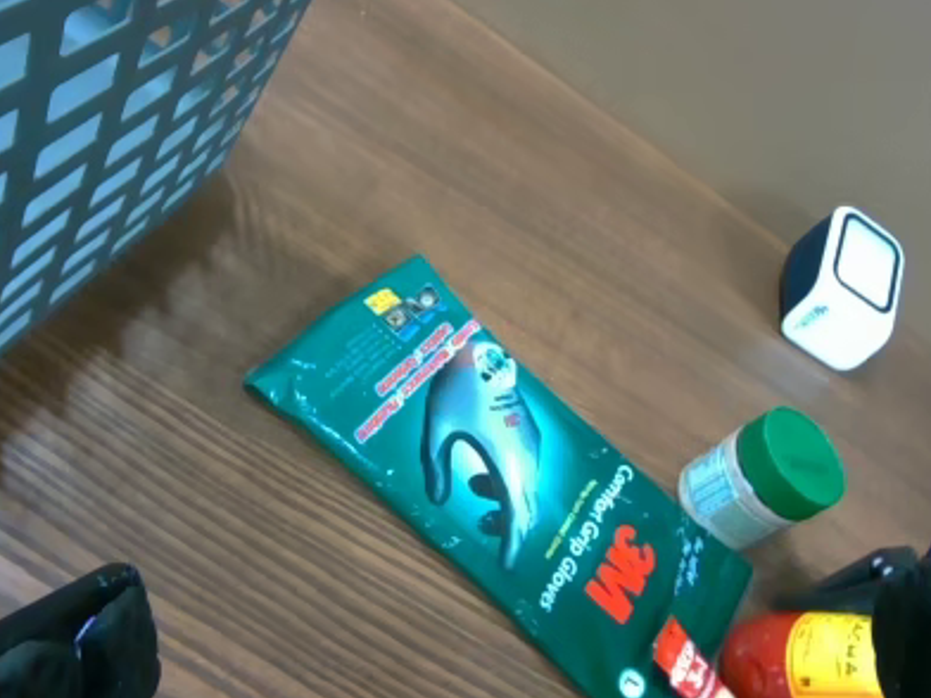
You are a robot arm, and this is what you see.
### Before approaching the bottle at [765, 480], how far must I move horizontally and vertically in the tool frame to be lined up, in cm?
13.7 cm to the right, 20.1 cm down

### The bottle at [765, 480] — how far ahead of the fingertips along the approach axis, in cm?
approximately 29.1 cm

